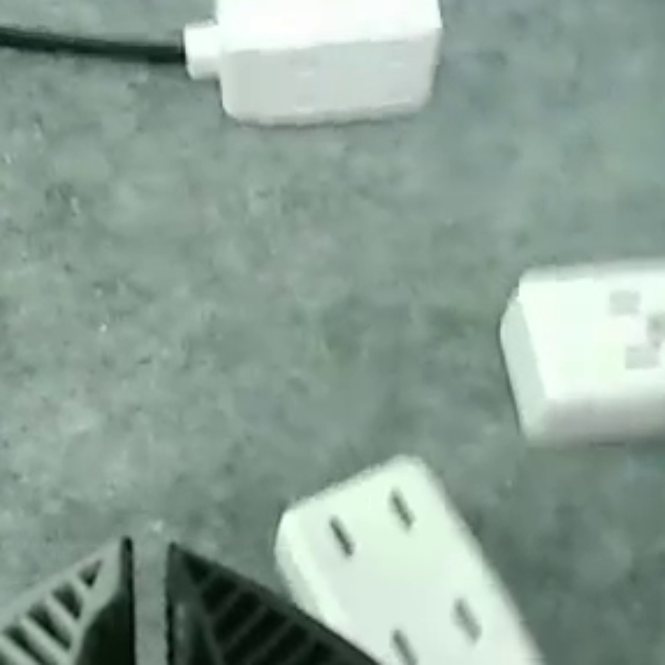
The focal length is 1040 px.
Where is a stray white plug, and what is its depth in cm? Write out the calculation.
Position in the image: (309, 45)
Opposite edges: (188, 59), (441, 31)
Apparent span = sqrt((441 - 188)**2 + (59 - 31)**2) = 255 px
True span ~ 5.8 cm
Depth = focal length * true span / apparent span = 1040 * 5.8 / 255 = 23.7 cm
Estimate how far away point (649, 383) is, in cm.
19.9
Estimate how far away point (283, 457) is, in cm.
21.4
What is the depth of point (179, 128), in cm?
25.4
